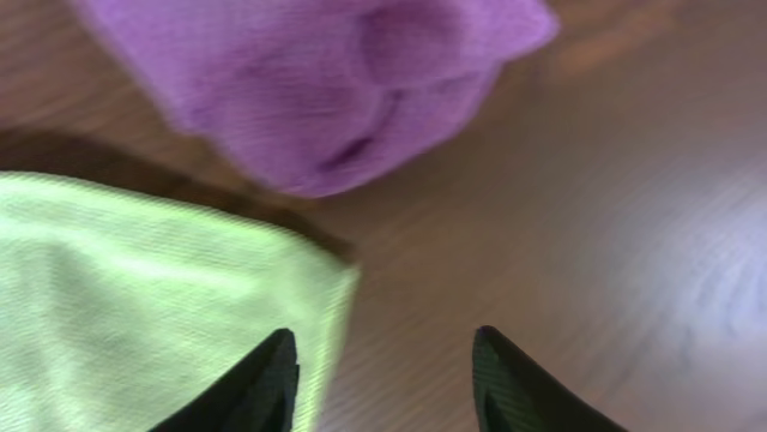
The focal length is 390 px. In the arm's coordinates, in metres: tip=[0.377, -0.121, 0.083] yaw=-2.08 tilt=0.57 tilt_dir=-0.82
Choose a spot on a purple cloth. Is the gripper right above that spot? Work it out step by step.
Purple cloth: pixel (326, 85)
Where the gripper would land: (344, 309)
Error right in the image ≈ -0.012 m
Error up in the image ≈ 0.089 m
Image right, in the arm's axes = (cos(yaw), sin(yaw)) = (cos(-2.08), sin(-2.08)) = (-0.487, -0.873)
Image up, in the arm's axes = (-sin(yaw), cos(yaw)) = (0.873, -0.487)
Move = error right × image right + error up × image up = -0.012 × (-0.487, -0.873) + 0.089 × (0.873, -0.487) = (0.084, -0.033) m
Target = tip + move = (0.377, -0.121) + (0.084, -0.033) = (0.461, -0.154) m
Length of the move = √(0.084² + (-0.033)²) = 0.090 m
Lined up (within 0.02 m)? 0.090 ≥ 0.02, so no
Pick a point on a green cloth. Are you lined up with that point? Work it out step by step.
Green cloth: pixel (152, 283)
Where the gripper would land: (344, 309)
Error right in the image ≈ -0.083 m
Error up in the image ≈ 0.012 m
Image right, in the arm's axes = (cos(yaw), sin(yaw)) = (cos(-2.08), sin(-2.08)) = (-0.487, -0.873)
Image up, in the arm's axes = (-sin(yaw), cos(yaw)) = (0.873, -0.487)
Move = error right × image right + error up × image up = -0.083 × (-0.487, -0.873) + 0.012 × (0.873, -0.487) = (0.051, 0.067) m
Target = tip + move = (0.377, -0.121) + (0.051, 0.067) = (0.428, -0.054) m
Length of the move = √(0.051² + 0.067²) = 0.084 m
Lined up (within 0.02 m)? 0.084 ≥ 0.02, so no
